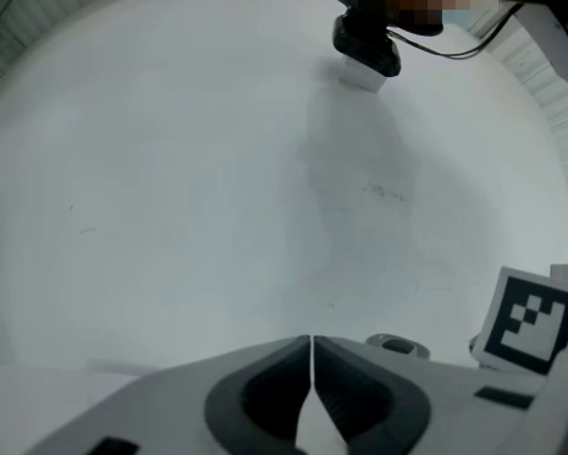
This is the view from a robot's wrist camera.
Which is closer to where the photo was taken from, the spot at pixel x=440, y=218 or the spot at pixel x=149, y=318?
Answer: The spot at pixel x=149, y=318 is closest.
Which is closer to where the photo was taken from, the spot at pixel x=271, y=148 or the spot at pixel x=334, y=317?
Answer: The spot at pixel x=334, y=317 is closest.
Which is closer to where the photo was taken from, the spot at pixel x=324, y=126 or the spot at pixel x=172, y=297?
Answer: The spot at pixel x=172, y=297 is closest.
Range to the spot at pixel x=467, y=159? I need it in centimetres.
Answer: Roughly 28.9 cm from the viewpoint.
